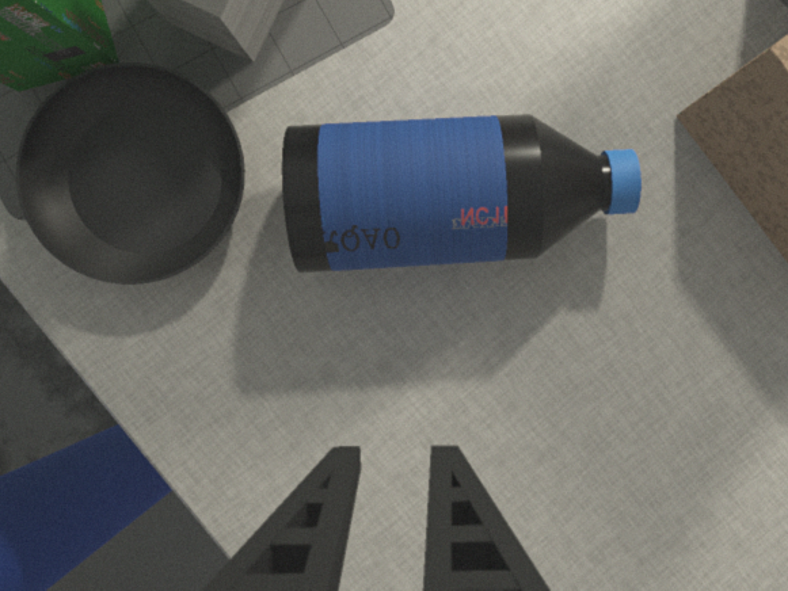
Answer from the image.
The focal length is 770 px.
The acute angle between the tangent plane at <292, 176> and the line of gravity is 80 degrees.
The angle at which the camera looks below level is 88 degrees.
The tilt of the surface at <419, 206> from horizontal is 17 degrees.
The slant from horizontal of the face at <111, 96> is 42 degrees.
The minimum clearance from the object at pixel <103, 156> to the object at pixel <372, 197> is 25 mm.
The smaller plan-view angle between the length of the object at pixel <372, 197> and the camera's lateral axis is 4 degrees.
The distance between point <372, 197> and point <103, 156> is 151 mm.
